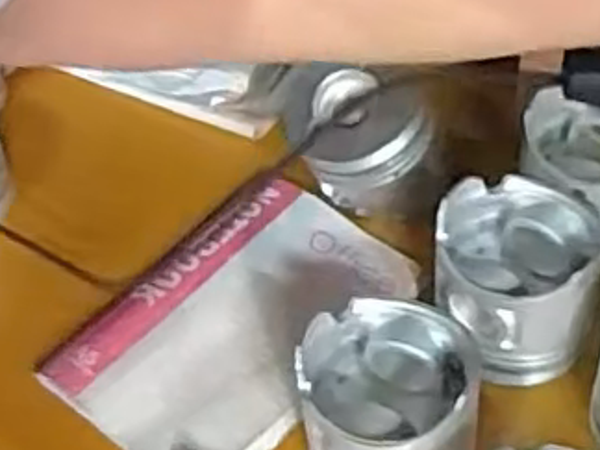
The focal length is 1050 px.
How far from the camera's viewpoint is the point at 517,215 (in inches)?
23.84

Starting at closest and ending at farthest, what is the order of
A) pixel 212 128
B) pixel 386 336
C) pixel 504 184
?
pixel 386 336, pixel 504 184, pixel 212 128

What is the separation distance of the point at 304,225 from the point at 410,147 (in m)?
0.089

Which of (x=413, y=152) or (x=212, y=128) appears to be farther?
(x=212, y=128)

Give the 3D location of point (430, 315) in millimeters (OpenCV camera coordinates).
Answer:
(68, 47, 552)

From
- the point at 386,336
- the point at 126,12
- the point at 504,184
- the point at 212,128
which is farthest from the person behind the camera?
the point at 212,128

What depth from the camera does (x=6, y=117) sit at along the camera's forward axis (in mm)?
813

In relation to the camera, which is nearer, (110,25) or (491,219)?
(110,25)

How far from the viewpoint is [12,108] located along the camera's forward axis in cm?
81.7

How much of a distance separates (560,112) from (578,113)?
0.037ft

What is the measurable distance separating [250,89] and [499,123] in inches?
7.52

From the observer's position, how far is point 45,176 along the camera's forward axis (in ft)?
2.534

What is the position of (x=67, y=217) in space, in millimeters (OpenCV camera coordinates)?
(-166, -5, 748)

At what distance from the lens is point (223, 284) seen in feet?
2.168

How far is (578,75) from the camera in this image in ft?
1.499

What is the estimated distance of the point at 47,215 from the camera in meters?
0.749

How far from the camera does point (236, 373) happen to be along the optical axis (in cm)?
62.1

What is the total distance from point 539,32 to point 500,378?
261mm

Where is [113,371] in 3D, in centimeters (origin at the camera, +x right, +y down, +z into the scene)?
(-11.0, 8.6, 62.1)

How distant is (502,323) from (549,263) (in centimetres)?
6.7

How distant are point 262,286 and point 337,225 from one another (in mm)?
67

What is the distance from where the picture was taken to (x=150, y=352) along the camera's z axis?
0.630m
